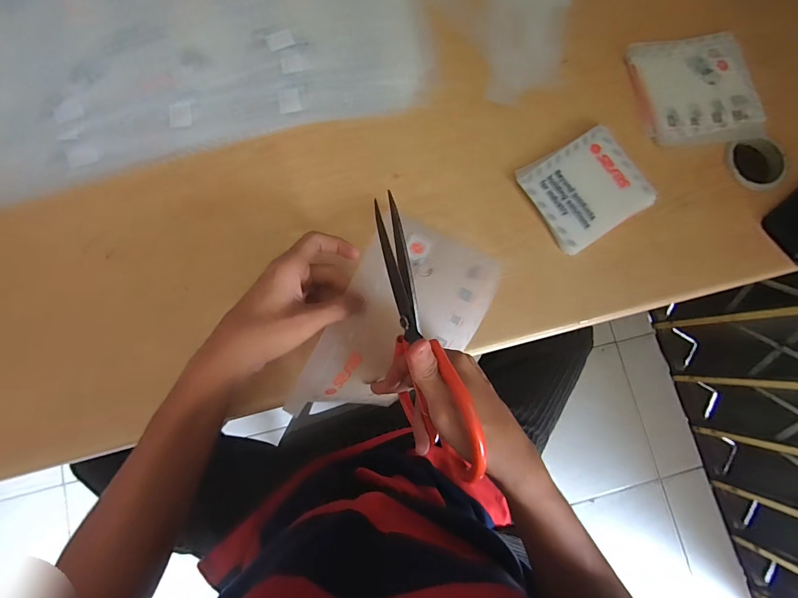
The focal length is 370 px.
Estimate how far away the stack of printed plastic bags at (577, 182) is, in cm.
38.1
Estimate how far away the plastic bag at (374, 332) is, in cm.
34.9
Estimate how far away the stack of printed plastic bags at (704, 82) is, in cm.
40.3
